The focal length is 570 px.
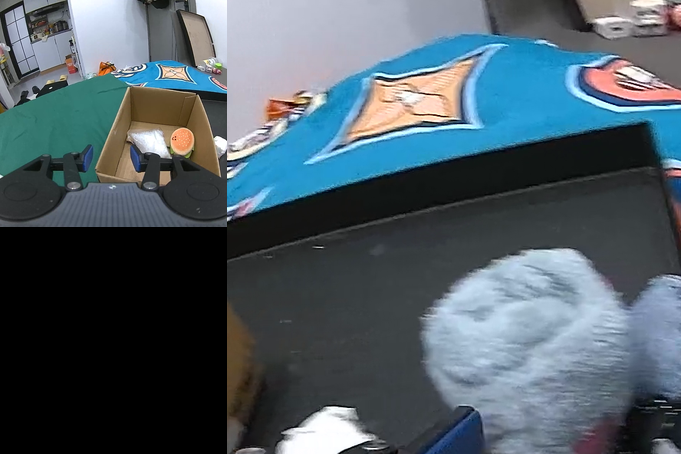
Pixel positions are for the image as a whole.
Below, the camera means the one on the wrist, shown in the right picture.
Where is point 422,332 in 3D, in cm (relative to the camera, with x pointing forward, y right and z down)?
(30.8, -1.8, 5.6)

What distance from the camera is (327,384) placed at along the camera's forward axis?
0.302 m

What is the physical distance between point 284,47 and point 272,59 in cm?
4.7

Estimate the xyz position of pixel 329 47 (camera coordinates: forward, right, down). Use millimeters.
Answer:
(1610, -386, -522)

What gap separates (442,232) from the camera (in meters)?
0.374

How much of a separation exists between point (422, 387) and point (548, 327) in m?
0.107

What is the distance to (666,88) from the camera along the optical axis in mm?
455

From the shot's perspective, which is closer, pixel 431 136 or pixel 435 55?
pixel 431 136

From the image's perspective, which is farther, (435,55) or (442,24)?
(442,24)

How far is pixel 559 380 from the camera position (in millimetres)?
185

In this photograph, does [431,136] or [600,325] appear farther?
[431,136]

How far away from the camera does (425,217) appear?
39.5 centimetres

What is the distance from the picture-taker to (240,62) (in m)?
1.516

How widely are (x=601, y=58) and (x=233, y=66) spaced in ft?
4.187

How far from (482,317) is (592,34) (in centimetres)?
63.7

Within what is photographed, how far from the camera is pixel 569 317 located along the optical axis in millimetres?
197

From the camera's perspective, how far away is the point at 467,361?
19.7 centimetres
